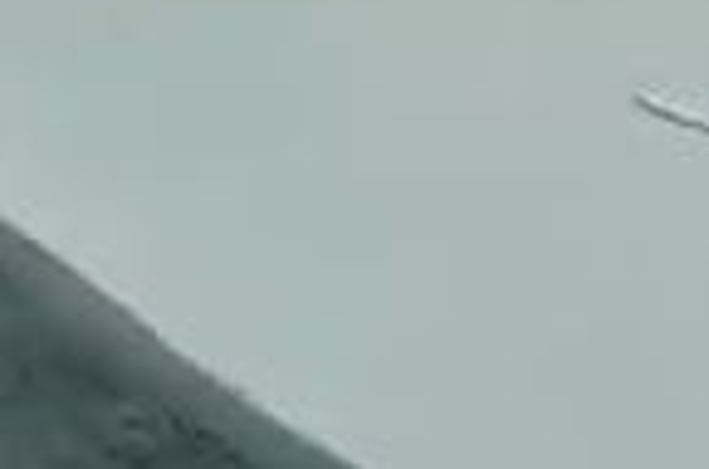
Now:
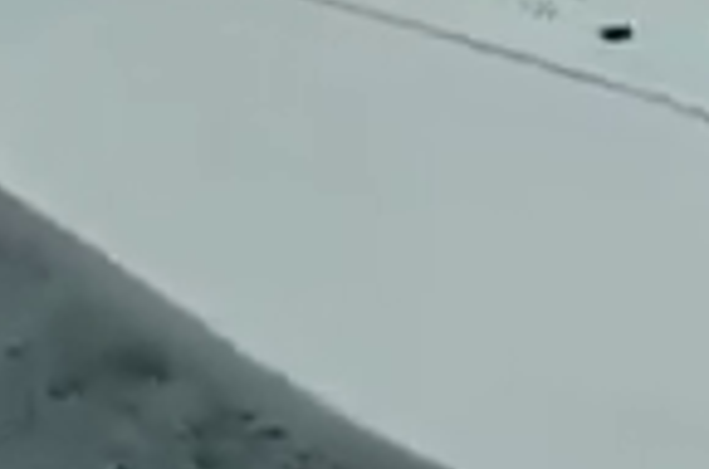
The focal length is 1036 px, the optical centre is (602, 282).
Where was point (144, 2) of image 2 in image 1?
out of view
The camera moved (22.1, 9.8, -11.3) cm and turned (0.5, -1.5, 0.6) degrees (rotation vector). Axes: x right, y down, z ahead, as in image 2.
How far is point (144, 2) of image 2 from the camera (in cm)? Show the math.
Match in image 1: out of view, so can't triangulate
Estimated depth ~ 32.2 cm
